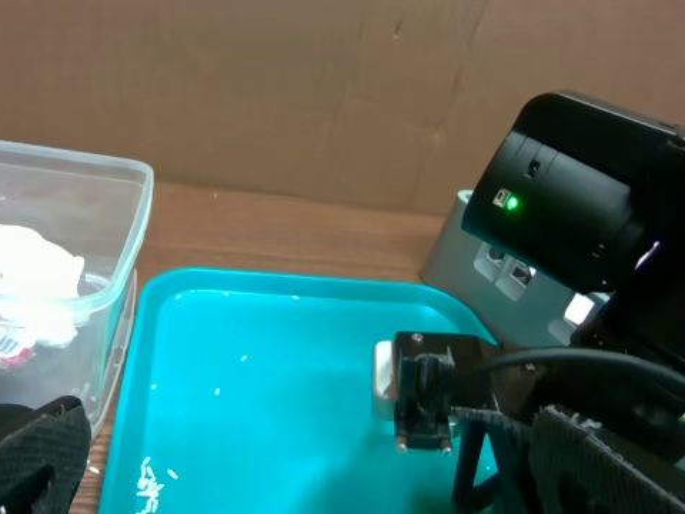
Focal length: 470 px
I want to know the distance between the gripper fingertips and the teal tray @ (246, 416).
8.6 in.
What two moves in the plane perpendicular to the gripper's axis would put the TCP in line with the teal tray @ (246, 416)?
Left 1.7 in, down 5.9 in.
